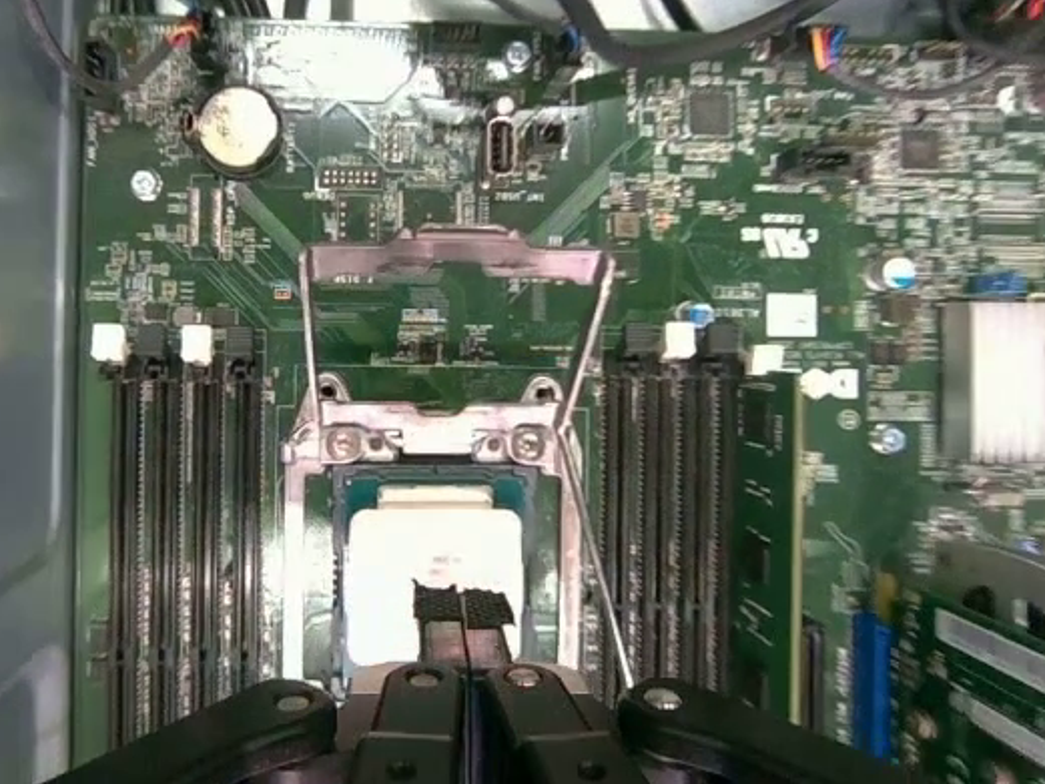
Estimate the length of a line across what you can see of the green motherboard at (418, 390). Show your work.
Physical size: about 22.7 cm
Opposite edges: (81, 390), (941, 390)
Apparent size = 941 - 81 = 860 px
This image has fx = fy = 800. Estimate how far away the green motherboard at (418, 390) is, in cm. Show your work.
Distance from the camera = focal length * physical size / apparent size = 800 * 22.7 / 860 = 21.1 cm
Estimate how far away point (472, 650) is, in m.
0.126
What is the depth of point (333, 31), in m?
0.206
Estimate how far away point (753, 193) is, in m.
0.211
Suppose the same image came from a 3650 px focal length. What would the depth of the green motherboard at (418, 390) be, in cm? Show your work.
Distance from the camera = focal length * physical size / apparent size = 3650 * 22.7 / 860 = 96.3 cm
